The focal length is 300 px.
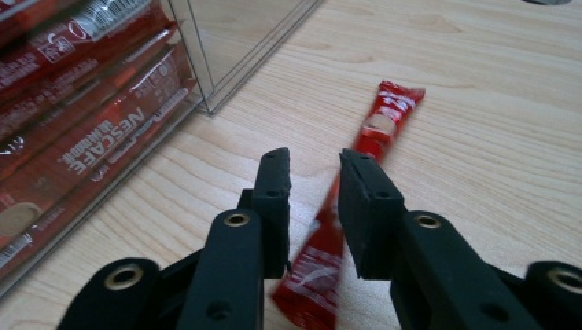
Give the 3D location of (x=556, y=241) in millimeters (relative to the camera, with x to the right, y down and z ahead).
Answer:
(114, 33, 127)

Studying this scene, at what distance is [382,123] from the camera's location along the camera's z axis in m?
0.15

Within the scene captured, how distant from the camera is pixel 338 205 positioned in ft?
0.39

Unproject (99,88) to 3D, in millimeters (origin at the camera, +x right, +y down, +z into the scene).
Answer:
(-78, -31, 121)

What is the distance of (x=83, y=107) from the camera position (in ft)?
0.39

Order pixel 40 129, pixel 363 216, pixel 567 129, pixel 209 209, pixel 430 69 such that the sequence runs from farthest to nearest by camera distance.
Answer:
pixel 430 69, pixel 567 129, pixel 209 209, pixel 40 129, pixel 363 216

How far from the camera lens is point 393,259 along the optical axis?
3.01 inches

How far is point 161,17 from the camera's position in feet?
0.43

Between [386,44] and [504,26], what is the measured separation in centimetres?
9.4

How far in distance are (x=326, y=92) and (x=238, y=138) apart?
6.3 centimetres

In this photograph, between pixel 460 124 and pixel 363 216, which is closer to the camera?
pixel 363 216

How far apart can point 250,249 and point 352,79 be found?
0.16 meters

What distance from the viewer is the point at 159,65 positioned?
142 millimetres

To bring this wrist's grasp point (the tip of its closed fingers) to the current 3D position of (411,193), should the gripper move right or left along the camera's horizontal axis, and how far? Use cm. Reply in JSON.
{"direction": "right", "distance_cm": 4.9}

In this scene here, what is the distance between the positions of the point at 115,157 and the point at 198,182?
40 millimetres

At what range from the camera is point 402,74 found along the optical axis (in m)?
0.20

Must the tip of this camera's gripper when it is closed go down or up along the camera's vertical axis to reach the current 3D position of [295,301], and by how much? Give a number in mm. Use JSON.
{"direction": "down", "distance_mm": 39}

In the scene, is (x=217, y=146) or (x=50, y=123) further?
(x=217, y=146)

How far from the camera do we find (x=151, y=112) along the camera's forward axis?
14.8 centimetres

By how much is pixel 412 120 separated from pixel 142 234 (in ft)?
0.50

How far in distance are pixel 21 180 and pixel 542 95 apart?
0.27m

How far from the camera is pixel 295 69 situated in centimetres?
20.3

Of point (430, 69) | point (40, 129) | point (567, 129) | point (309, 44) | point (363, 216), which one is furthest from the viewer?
point (309, 44)

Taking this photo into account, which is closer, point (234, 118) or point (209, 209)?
point (209, 209)

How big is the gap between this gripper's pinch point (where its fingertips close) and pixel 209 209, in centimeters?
5.8

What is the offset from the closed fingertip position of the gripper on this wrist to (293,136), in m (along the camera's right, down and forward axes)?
(-0.007, -0.022, 0.055)

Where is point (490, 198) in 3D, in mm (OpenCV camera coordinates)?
(95, 16, 140)
